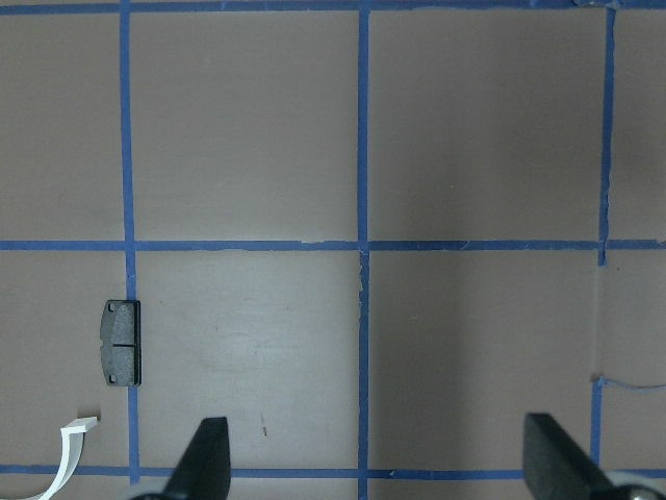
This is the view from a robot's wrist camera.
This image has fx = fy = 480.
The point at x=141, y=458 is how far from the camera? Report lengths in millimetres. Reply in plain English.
About 508 millimeters from the camera.
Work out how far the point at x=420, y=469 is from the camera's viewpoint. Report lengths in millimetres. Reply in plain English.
Close to 505 millimeters.
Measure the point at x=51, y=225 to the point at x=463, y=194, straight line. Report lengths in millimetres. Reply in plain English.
That's roughly 423 millimeters.
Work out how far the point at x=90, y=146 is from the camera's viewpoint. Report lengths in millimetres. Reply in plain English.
The depth is 491 millimeters.
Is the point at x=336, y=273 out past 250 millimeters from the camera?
yes
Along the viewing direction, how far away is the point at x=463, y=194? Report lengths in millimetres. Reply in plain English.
Around 488 millimeters.
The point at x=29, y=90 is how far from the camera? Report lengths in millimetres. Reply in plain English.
Its depth is about 488 millimeters.
